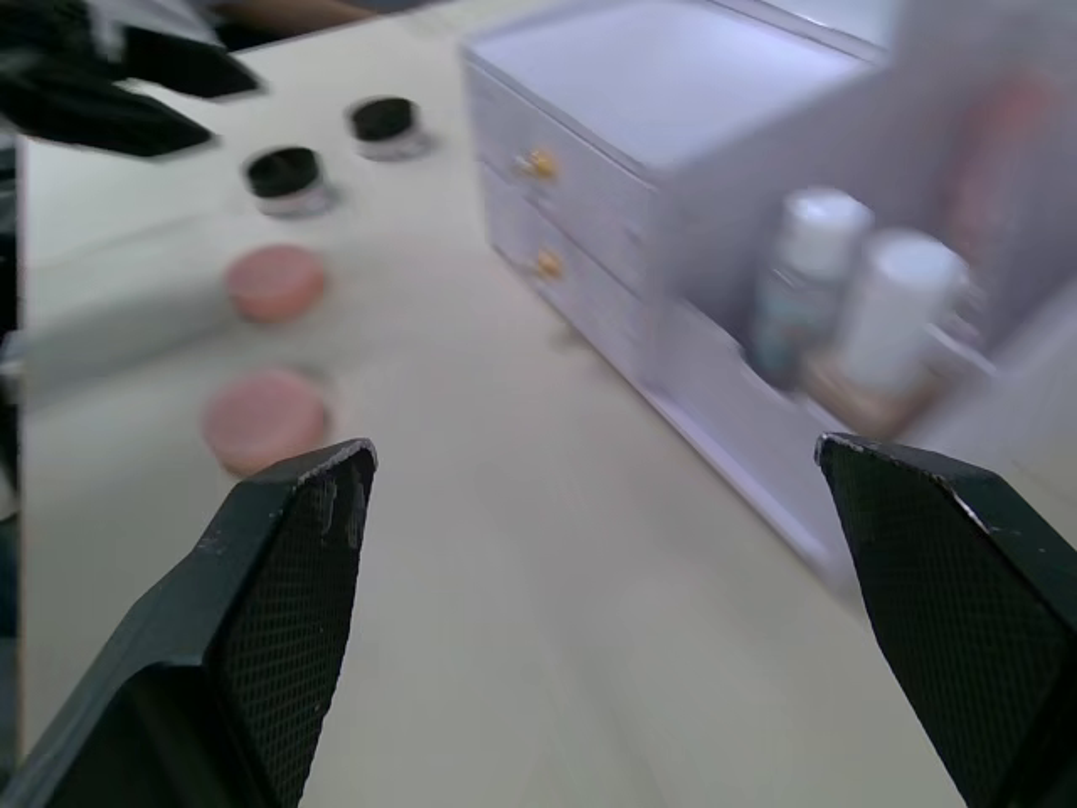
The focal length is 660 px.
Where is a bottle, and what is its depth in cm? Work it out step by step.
Pixel: (805, 278)
Edge pixels: (764, 273), (840, 301)
Apparent size = √((840 - 764)² + (301 - 273)²) = 81 px
True size ≈ 2.7 cm
Depth = focal length · true size / apparent size = 660 · 2.7 / 81 = 22.0 cm
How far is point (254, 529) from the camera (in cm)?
6.6
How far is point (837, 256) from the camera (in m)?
0.219
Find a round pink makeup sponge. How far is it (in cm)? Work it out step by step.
Pixel: (266, 419)
Edge pixels: (207, 442), (320, 396)
Apparent size = √((320 - 207)² + (442 - 396)²) = 122 px
True size ≈ 5.4 cm
Depth = focal length · true size / apparent size = 660 · 5.4 / 122 = 29.2 cm
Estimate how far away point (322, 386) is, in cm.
34.1
